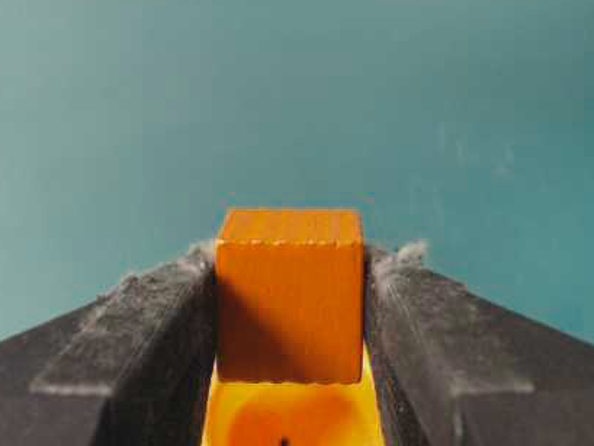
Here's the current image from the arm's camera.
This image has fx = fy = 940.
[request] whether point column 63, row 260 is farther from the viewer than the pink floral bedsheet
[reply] Pink floral bedsheet not visible
